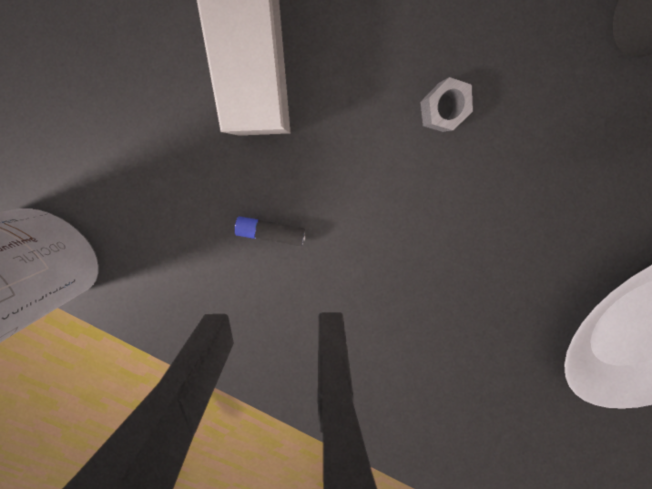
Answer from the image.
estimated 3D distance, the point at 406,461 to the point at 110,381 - 1.882 m.
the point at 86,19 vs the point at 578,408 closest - The point at 86,19.
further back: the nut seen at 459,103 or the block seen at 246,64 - The nut.
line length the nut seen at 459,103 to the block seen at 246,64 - 0.129 m.
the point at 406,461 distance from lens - 0.307 m.
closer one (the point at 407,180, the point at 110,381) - The point at 407,180.
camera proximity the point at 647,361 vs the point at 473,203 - The point at 473,203.
